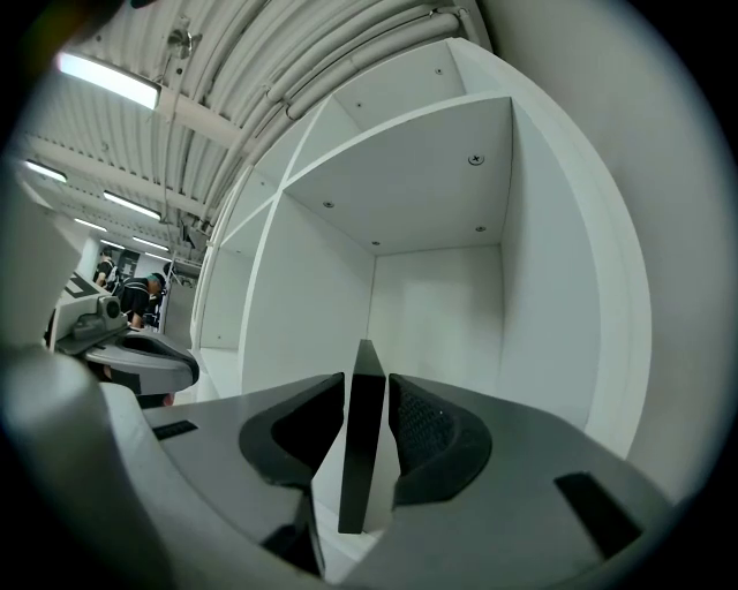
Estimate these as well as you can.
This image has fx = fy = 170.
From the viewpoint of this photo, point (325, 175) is 17.0 centimeters away.
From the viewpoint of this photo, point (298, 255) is 22.1 centimeters away.
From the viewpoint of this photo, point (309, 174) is 16.9 centimeters away.
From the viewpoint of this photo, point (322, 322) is 25.7 centimeters away.
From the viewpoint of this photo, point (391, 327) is 33.4 centimeters away.
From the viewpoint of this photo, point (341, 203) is 21.9 centimeters away.
